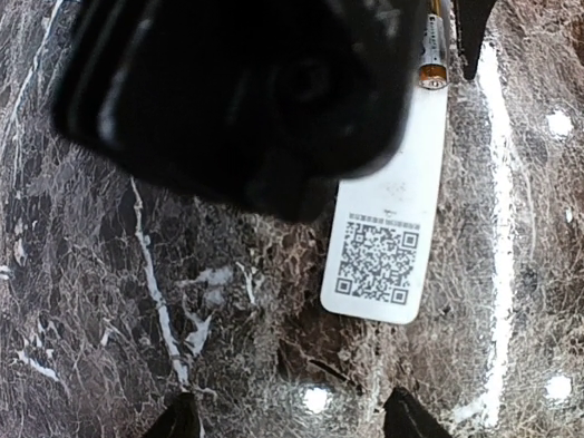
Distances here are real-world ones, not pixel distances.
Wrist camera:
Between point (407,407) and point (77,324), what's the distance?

roughly 17.4 centimetres

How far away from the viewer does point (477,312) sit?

It's about 13.9 centimetres away.

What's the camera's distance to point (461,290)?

Its depth is about 14.1 centimetres.

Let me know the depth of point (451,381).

About 13.9 centimetres from the camera.

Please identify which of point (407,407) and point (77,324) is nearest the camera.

Point (407,407).

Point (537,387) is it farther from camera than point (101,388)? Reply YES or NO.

NO.

